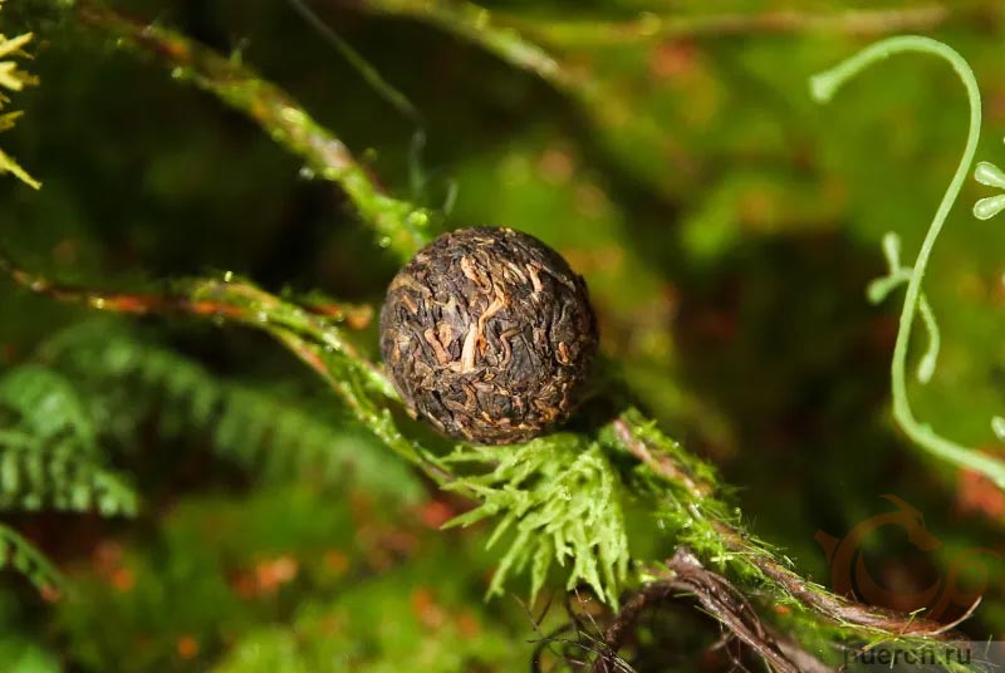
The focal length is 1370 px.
Does the puerh tea ball at (x=489, y=335) have a width larger than 0.01 m? Write 1 for yes and 0 for no. Answer: 1
Give me the direct distance from the puerh tea ball at (x=489, y=335) to the fern frond at (x=222, y=411). A rough figure will do. Answer: Roughly 0.08 m
What's the depth of the puerh tea ball at (x=489, y=335) in this frame? A rough figure will do. Answer: Roughly 0.14 m
Which is closer to the camera if you compare the fern frond at (x=222, y=411) and the thin twig at (x=768, y=560)? Answer: The thin twig
